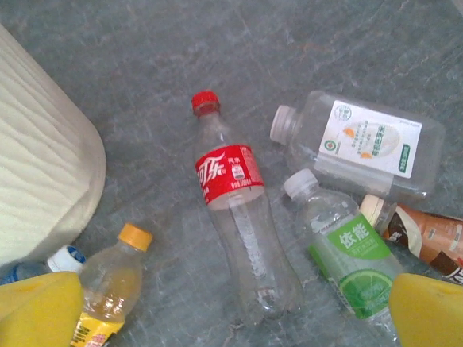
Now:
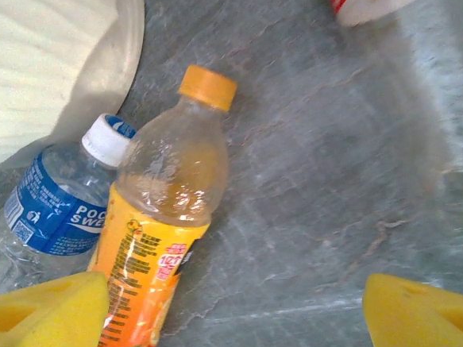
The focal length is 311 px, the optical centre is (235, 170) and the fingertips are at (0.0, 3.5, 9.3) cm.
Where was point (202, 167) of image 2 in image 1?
[124, 284]
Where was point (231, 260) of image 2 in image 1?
out of view
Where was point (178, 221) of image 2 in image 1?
[104, 318]
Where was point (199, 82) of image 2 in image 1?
[130, 234]
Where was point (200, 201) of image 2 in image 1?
[120, 305]
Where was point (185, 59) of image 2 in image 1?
[125, 214]
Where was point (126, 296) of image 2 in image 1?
out of view
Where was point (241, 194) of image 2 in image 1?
[148, 304]
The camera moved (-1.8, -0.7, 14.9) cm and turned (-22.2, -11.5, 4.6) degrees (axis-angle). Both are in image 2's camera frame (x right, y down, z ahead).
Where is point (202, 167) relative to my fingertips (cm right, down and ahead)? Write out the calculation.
Match in image 1: (124, 284)
Lens distortion: small
Corrected for the turn = (124, 284) rotated by (22.2, 11.5, -4.6) degrees = (200, 162)
Parallax in y = 162 - 167 = -5 px, too small to triangulate
Estimated depth ≈ 16.8 cm
Right of the camera = (x - centre x) × depth / focal length = (202 - 235) × 16.8 / 311 = -1.8 cm
Down from the camera = (y - centre y) × depth / focal length = (167 - 170) × 16.8 / 311 = -0.2 cm
Offset = (right, down, depth) - fingertips = (-1.8, -0.2, 16.8) - (0.0, 3.5, 9.3) = (-1.8, -3.7, 7.5) cm
Would the fingertips close on that exact spot? no
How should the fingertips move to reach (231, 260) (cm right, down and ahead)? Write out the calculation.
Match in image 1: out of view, so can't triangulate
Estimated depth ≈ 21.4 cm
Right of the camera = (x - centre x) × depth / focal length = (231 - 235) × 21.4 / 311 = -0.3 cm
Down from the camera = (y - centre y) × depth / focal length = (260 - 170) × 21.4 / 311 = 6.2 cm
Offset = (right, down, depth) - fingertips = (-0.3, 6.2, 21.4) - (0.0, 3.5, 9.3) = (-0.3, 2.7, 12.1) cm
Would the fingertips close on that exact spot? no
